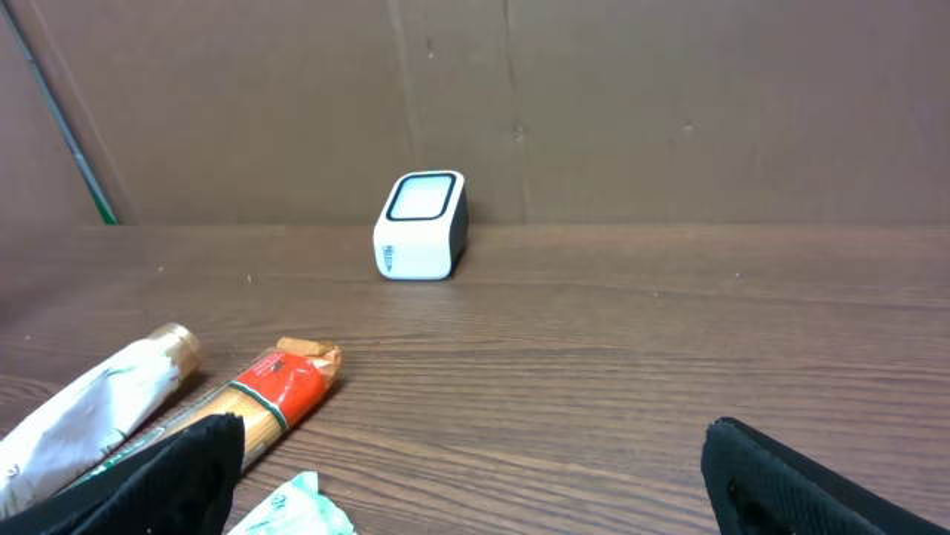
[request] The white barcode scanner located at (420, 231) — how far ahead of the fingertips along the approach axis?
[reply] 415 mm
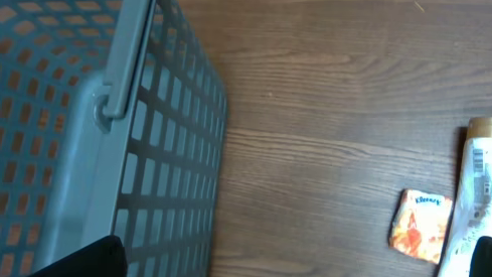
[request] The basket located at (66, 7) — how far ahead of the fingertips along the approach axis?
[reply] 304 mm
